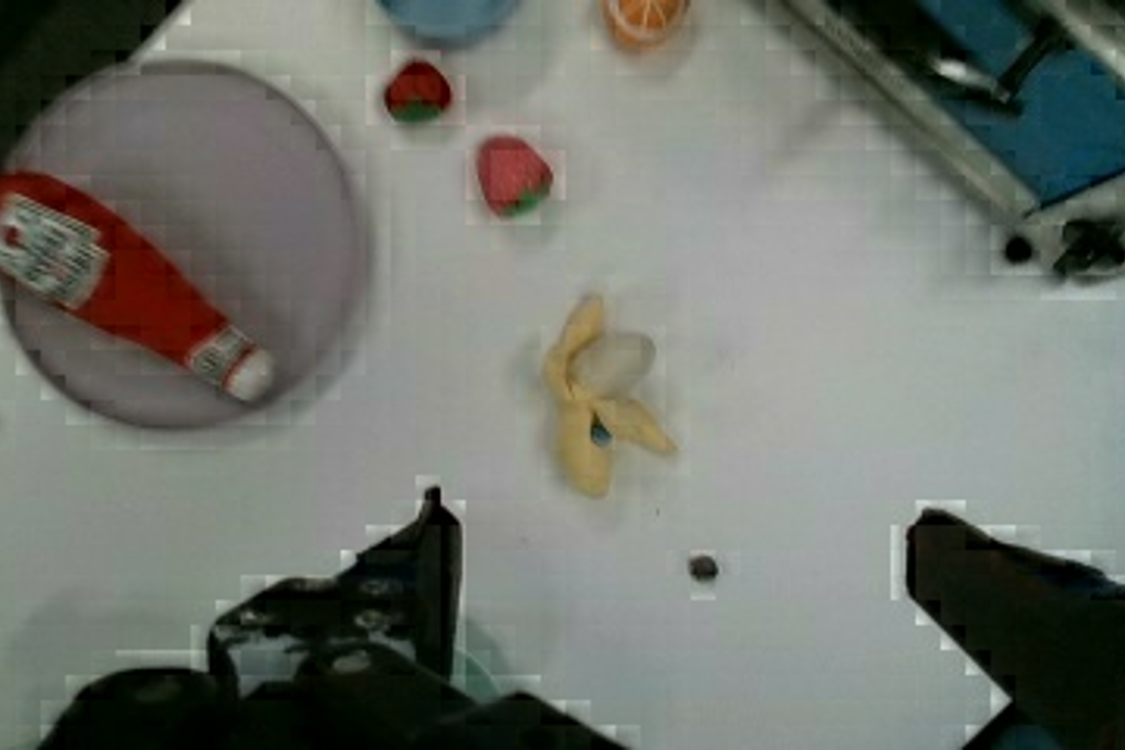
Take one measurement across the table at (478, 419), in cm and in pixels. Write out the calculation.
True span ≈ 39.0 cm
Endpoints: (478, 48), (478, 660)
Span in pixels = 660 − 48 = 612 px
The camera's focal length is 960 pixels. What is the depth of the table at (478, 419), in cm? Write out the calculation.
Distance = focal length × true span ÷ span in pixels = 960 × 39.0 ÷ 612 = 61.2 cm
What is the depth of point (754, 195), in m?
0.620
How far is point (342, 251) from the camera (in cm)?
60.6
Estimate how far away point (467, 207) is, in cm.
61.3
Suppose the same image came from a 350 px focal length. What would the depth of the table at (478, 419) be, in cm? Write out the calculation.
Distance = focal length × true span ÷ span in pixels = 350 × 39.0 ÷ 612 = 22.3 cm
